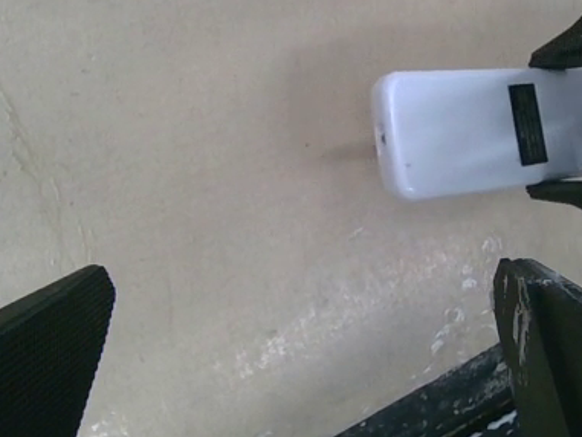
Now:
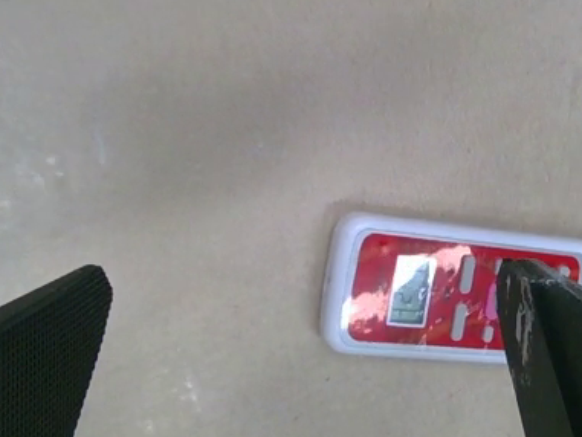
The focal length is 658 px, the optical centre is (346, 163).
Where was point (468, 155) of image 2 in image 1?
out of view
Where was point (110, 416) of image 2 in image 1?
[133, 154]
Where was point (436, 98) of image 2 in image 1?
out of view
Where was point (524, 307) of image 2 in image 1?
on the gripper
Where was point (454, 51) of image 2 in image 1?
out of view
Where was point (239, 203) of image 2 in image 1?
out of view
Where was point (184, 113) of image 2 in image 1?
out of view
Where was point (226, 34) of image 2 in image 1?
out of view
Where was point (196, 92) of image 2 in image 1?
out of view
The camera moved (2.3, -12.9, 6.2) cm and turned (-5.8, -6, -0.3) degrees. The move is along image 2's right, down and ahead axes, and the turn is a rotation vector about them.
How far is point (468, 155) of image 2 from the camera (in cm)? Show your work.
Match in image 1: out of view, so can't triangulate
Depth by eye: about 27.0 cm
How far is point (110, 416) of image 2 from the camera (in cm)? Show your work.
Match in image 1: (133, 154)
Lens distortion: small
Without the rotation = (133, 154) rotated by (5.8, 6, 0.3) degrees = (206, 87)
Shift in y = 87 - 416 = -329 px
Pixels from centre = 87 - 163 = -76 px
Depth = (focal length * move down - pixels from centre * move ahead) / shift = (658 * (-12.9) - (-76) * 6.2) / (-329) = (-8488.2 - (-471.2)) / (-329) = -8017 / (-329) = 24.4 cm
